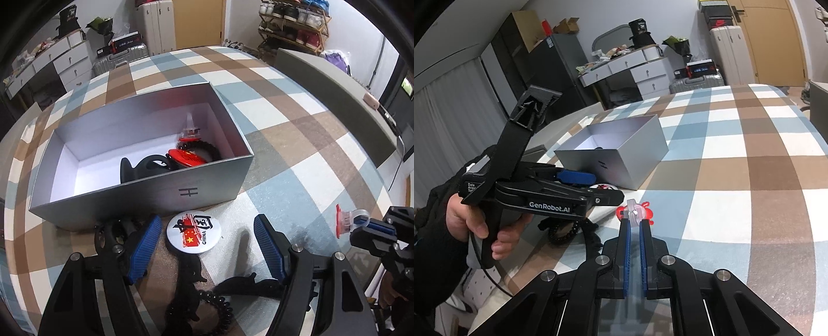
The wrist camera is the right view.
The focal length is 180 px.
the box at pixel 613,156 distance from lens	0.217 meters
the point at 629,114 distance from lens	0.560 meters
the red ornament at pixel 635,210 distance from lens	0.128 meters
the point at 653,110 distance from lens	0.509 meters
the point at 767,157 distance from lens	0.171 meters
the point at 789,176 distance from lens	0.133 meters
